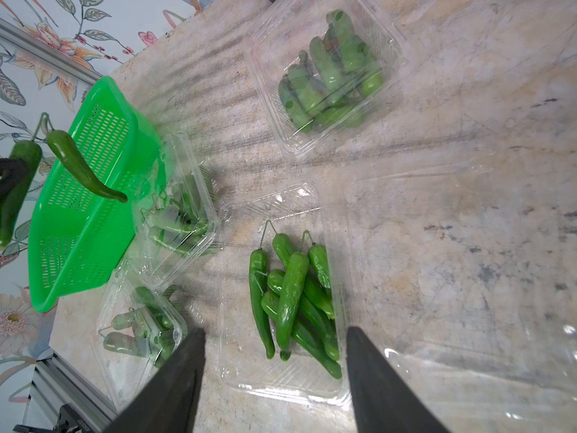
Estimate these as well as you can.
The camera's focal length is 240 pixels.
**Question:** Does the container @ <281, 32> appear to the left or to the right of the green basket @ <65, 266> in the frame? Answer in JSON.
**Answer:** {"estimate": "right"}

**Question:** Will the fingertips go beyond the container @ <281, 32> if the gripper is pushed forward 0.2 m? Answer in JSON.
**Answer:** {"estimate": false}

